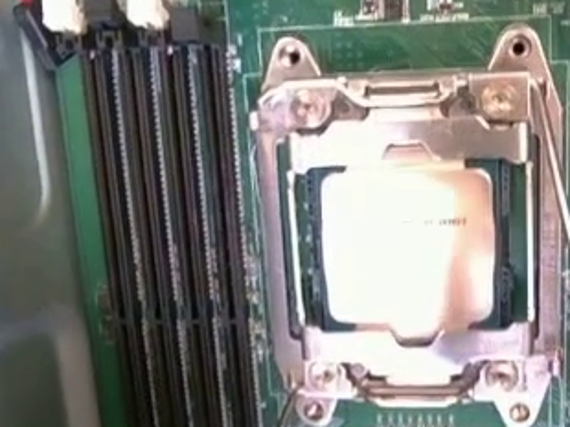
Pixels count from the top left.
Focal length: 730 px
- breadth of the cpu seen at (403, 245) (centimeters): 4.4
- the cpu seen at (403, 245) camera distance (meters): 0.182
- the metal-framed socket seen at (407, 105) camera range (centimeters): 17.6
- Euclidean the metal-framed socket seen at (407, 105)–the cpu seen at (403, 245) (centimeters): 3.4
